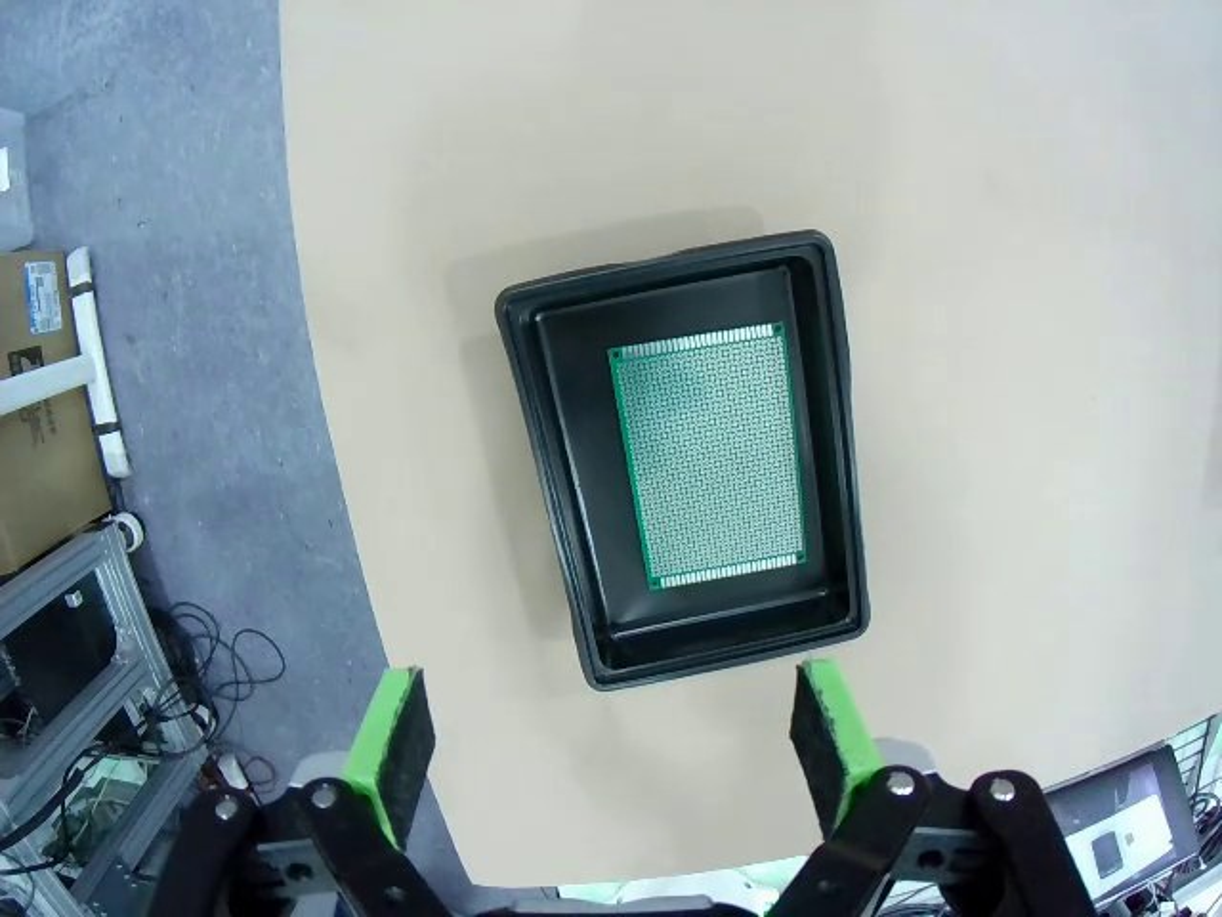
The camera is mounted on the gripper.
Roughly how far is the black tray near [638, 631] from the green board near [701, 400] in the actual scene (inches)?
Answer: 4.7 inches
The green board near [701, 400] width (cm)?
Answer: 7.9 centimeters
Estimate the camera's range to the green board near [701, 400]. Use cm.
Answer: 30.4 centimeters
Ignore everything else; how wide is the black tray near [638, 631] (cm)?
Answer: 13.3 centimeters
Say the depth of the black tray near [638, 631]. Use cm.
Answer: 33.6 centimeters
